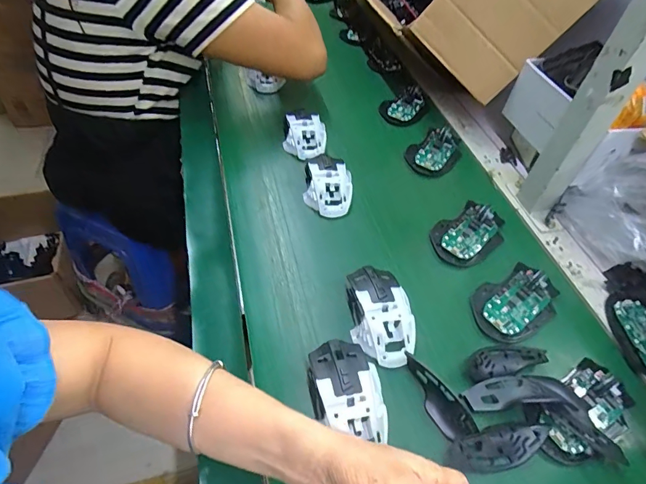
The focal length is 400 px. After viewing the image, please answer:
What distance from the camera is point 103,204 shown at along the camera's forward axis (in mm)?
882

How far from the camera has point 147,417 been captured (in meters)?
0.316

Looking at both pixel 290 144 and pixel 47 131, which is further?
pixel 47 131

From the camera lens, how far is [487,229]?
21.25 inches

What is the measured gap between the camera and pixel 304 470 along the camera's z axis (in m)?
0.265

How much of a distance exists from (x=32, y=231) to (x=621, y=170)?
4.991 feet

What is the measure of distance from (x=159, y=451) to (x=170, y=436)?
79.4cm

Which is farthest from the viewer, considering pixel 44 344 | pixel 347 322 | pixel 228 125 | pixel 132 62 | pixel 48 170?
pixel 48 170

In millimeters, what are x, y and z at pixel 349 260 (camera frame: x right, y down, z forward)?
(32, 22, 480)

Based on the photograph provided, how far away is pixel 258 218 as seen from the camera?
52.9 centimetres

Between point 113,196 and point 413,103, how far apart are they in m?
0.646

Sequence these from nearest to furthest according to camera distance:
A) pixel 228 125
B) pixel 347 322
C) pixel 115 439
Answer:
1. pixel 347 322
2. pixel 228 125
3. pixel 115 439

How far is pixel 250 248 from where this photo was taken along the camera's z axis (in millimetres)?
495

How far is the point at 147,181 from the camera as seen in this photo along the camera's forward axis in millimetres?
842

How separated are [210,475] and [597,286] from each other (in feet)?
1.595

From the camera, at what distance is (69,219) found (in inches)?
35.82

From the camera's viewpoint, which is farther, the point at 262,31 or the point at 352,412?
the point at 262,31

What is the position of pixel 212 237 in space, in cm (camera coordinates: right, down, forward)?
(-13.6, -0.6, 49.7)

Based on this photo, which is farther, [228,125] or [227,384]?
[228,125]

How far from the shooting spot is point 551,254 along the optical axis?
20.92 inches

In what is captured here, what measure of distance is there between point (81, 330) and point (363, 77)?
0.661 metres

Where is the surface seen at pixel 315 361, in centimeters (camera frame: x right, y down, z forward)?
(-0.8, 11.7, 39.7)

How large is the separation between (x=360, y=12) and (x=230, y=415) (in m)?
0.930
